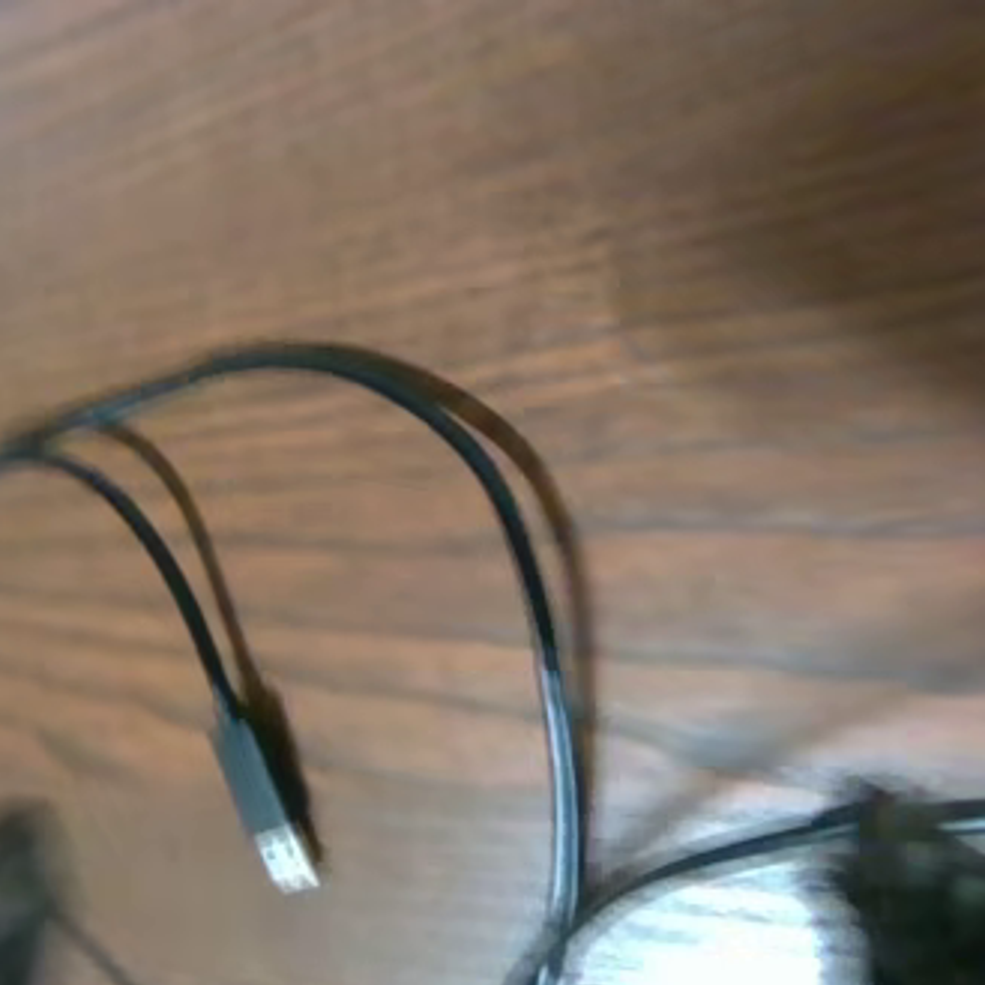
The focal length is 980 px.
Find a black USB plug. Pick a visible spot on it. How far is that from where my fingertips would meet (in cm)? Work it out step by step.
Where the fingertips would meet: at (417, 891), depth: about 9.5 cm
Black USB plug: at (252, 743), depth: about 22.7 cm
Forward = object depth - fingertip depth = 22.7 - 9.5 = 13.2 cm
Right of the fingertips: about -3.9 cm
Down from the fingertips: about 1.4 cm
Distance = sqrt(forward^2 + right^2 + down^2) = sqrt(13.2^2 + (-3.9)^2 + 1.4^2) = 13.8 cm
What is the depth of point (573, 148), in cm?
19.2
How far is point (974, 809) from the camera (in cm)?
16.0
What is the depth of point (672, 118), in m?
0.18
